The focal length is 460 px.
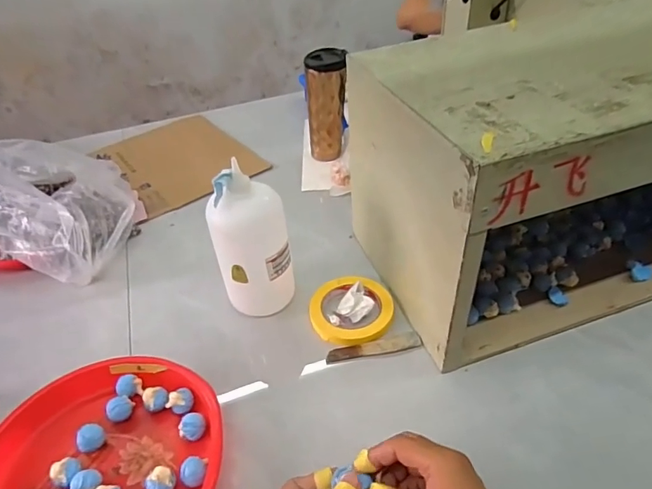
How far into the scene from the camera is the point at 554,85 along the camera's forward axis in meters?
0.454

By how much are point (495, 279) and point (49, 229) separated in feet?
2.128

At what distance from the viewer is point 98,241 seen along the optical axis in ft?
2.350

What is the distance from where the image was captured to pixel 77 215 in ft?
2.313

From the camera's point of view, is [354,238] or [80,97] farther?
[80,97]

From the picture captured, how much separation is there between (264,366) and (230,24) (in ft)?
6.033

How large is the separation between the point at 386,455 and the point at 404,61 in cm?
40.8

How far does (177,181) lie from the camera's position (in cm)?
88.3

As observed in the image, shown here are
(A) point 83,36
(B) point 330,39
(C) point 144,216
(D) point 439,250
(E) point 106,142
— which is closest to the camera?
(D) point 439,250

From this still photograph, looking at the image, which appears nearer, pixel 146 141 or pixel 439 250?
pixel 439 250

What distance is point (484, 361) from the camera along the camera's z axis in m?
0.546

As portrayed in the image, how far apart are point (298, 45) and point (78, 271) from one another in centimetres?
172.8

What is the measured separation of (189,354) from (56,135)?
1779 millimetres

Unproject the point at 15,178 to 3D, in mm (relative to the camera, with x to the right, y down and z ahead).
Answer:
(-426, -90, 631)

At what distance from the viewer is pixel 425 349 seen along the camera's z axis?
565 millimetres

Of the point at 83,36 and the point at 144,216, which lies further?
the point at 83,36

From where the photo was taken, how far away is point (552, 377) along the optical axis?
51.4 centimetres

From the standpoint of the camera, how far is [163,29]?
196.7 cm

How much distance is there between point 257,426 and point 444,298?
24.6 centimetres

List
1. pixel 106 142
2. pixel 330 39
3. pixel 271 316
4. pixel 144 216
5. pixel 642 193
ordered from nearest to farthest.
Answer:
pixel 271 316 → pixel 642 193 → pixel 144 216 → pixel 106 142 → pixel 330 39

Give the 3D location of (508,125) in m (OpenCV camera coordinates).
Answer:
(0.158, -0.102, 0.403)

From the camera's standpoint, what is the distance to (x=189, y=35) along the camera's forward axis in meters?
2.000

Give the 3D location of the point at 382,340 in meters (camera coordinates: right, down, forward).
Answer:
(0.070, 0.120, 0.572)
